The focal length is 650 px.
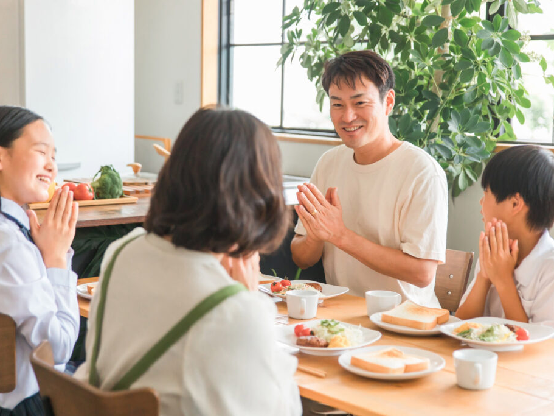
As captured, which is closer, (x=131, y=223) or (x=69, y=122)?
(x=131, y=223)

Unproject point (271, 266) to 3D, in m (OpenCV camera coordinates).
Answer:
(-0.02, 0.26, 2.92)

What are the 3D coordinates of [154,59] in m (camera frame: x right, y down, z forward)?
(-1.01, -1.22, 5.36)

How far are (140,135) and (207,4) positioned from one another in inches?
50.9

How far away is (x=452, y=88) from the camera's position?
3.04 metres

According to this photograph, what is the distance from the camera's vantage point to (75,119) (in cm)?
437

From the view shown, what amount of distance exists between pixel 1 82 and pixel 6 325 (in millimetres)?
3404

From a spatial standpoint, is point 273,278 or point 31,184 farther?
point 273,278

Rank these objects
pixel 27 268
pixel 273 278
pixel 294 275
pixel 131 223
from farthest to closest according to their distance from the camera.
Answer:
pixel 294 275 → pixel 131 223 → pixel 273 278 → pixel 27 268

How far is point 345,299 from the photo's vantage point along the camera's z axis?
1838mm

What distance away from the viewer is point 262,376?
0.87 meters

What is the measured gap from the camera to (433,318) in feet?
4.90

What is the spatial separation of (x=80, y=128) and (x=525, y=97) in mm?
2817

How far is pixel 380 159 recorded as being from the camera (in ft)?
7.10

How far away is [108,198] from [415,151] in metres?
1.34

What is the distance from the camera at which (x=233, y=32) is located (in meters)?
5.06

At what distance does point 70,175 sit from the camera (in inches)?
171

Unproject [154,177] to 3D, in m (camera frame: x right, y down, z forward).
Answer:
(-0.72, -0.18, 3.80)

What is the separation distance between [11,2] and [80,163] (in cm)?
109

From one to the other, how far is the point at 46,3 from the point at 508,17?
2816mm

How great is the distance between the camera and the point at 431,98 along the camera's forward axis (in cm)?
310

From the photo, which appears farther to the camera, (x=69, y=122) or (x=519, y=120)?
(x=69, y=122)

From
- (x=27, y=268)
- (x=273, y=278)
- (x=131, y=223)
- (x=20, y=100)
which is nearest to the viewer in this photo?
(x=27, y=268)
